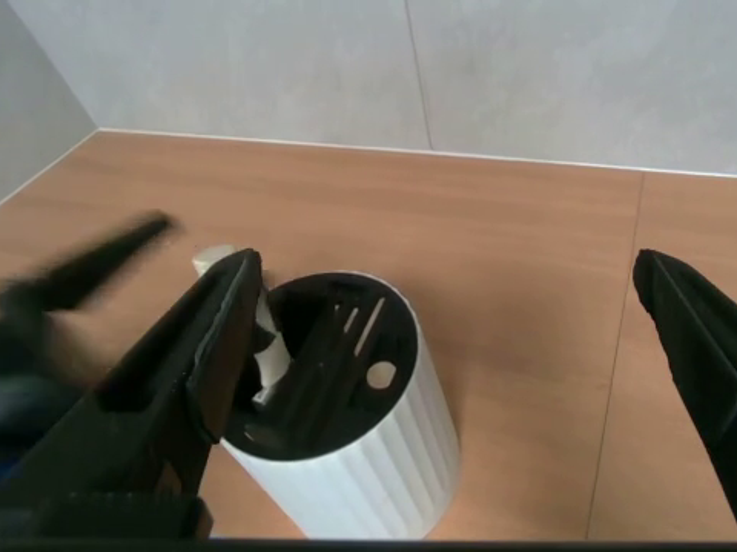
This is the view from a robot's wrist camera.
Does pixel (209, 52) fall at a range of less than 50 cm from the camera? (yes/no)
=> No.
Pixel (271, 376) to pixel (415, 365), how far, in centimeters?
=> 9.5 cm.
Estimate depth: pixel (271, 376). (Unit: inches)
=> 13.2 in.
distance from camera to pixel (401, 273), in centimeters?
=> 66.2 cm.
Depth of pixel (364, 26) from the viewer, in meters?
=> 0.685 m.
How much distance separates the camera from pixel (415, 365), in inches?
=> 12.7 in.
